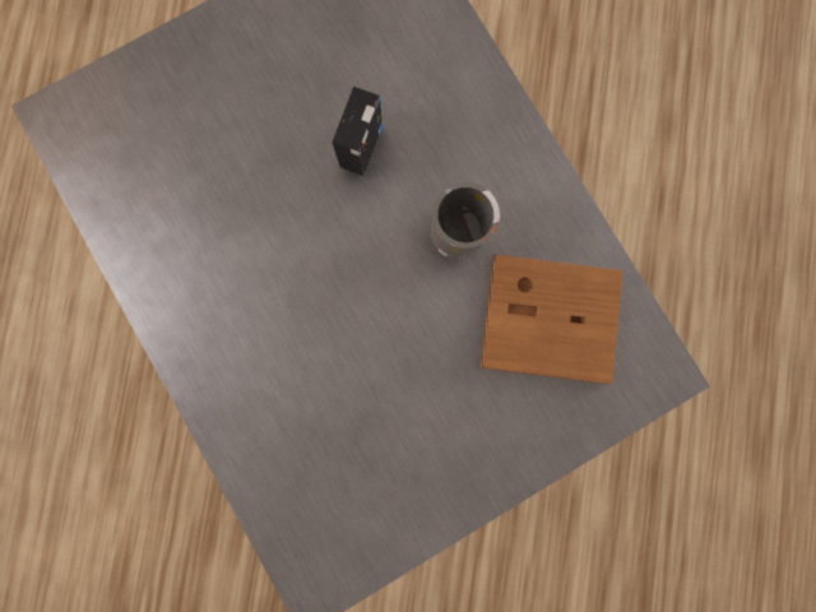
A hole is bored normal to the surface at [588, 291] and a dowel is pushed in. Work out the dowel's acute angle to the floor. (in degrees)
90°

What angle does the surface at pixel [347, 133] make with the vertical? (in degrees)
90°

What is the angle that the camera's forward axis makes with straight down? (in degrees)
5°

